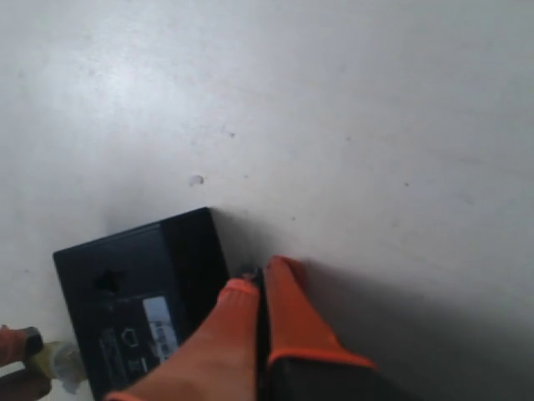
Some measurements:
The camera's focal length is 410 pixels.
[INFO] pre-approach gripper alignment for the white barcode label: Left 29 mm and down 3 mm
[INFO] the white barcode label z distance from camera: 115 mm
